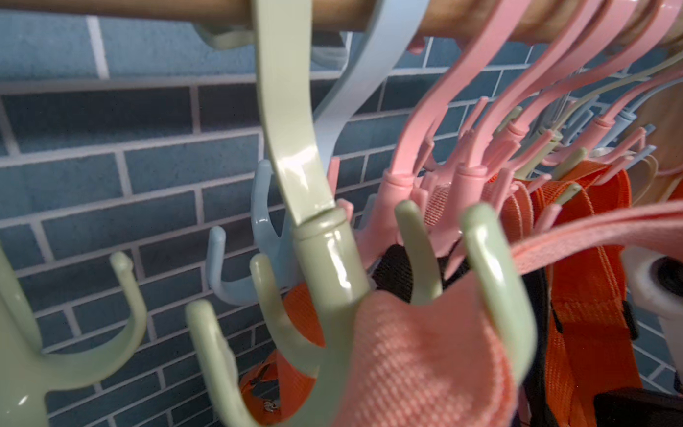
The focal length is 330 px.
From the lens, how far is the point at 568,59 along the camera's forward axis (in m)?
0.134

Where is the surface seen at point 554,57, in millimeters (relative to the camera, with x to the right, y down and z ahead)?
(68, -47, 129)

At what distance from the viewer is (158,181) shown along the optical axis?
259 mm

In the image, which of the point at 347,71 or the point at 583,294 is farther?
the point at 583,294

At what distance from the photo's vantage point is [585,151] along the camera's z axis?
282 millimetres

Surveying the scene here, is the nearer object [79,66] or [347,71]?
[347,71]

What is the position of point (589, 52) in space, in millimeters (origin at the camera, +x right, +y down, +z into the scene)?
(81, -50, 134)

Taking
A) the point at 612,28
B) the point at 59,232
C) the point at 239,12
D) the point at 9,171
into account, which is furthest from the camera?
the point at 59,232

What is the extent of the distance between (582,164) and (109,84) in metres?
0.343

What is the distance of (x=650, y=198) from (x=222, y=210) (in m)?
0.362

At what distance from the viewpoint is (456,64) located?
0.113 meters

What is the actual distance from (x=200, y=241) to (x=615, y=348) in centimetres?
34.5

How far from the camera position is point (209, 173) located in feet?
0.942

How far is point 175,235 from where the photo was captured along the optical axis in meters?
0.289

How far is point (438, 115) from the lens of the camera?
128 mm

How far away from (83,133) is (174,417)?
1.219ft

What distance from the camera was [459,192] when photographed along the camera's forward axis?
0.157 m

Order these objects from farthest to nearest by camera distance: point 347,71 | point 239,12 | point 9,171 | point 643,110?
point 643,110 → point 9,171 → point 347,71 → point 239,12

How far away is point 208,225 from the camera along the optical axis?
310 millimetres

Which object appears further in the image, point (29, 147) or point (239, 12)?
point (29, 147)

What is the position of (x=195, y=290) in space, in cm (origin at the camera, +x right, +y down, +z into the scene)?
(-16.1, 7.9, 33.1)

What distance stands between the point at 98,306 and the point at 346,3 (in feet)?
1.045

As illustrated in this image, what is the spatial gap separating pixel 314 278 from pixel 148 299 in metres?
0.295
